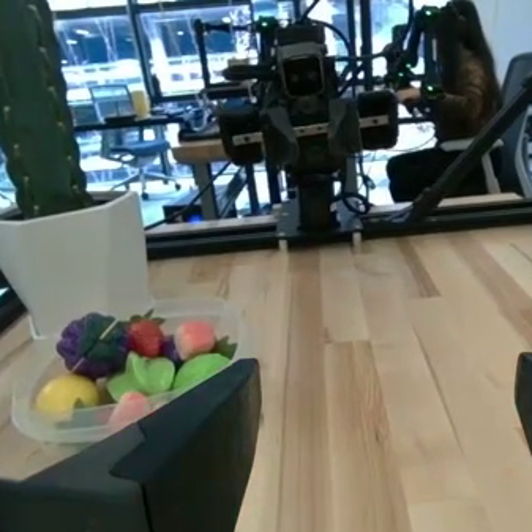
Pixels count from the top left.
What distance separates the produce seen at (131, 368) from the camera? Roughly is fine.

38 cm

How much left-right adjustment before the fingers are lined up with the produce seen at (131, 368)? Roughly is fine.

left 16 cm

